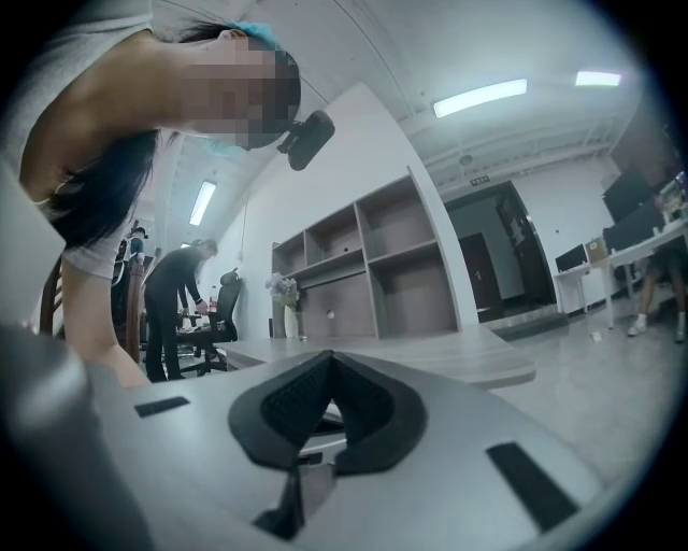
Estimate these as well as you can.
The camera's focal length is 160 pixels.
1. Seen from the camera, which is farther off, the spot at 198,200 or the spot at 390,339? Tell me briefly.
the spot at 198,200
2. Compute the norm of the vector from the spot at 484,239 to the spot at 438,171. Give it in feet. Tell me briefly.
Somewhere around 10.3ft.
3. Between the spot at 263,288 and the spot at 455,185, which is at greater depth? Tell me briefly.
The farther one is the spot at 455,185.
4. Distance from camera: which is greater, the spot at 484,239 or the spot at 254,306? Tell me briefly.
The spot at 484,239, by depth.
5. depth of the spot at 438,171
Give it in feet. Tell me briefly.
Estimated at 7.1ft.
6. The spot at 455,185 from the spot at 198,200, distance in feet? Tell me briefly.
About 13.9ft.
